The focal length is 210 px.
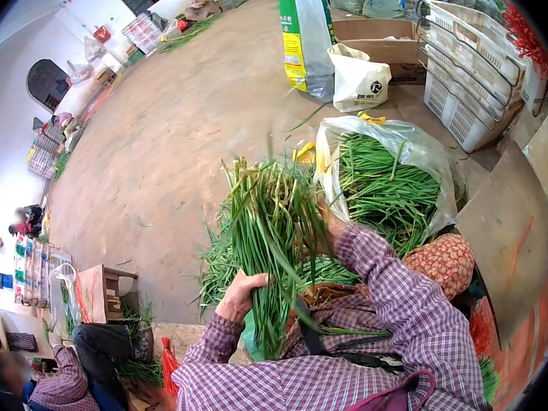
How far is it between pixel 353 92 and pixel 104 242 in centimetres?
190.7

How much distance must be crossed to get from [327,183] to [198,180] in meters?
0.741

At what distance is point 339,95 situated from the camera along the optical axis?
89.2 cm

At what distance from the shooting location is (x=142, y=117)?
5.508 ft

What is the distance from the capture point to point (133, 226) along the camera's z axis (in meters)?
1.158

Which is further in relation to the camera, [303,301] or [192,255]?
[192,255]

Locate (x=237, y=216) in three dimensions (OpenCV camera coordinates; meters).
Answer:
(-0.057, 0.018, 0.325)

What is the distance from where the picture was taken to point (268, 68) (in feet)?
4.332

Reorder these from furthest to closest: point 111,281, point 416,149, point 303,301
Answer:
point 111,281 > point 416,149 > point 303,301

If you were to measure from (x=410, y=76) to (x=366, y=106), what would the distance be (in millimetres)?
374

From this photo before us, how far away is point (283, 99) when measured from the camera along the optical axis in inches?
43.76

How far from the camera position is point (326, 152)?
0.742m

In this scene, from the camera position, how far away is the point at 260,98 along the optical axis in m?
1.193

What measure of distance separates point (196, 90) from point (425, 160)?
1708mm

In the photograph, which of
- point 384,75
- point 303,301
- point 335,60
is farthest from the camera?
point 335,60

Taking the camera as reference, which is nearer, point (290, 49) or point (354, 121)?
point (354, 121)

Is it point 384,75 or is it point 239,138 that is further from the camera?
point 239,138

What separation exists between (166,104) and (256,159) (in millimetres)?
1235

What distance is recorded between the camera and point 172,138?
1375mm

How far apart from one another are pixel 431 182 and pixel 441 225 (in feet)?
0.497

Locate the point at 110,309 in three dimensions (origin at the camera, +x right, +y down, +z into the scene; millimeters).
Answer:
(-833, 539, 735)

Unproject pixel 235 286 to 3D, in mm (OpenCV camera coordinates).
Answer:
(-65, 141, 344)

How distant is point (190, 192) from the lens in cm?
110.4
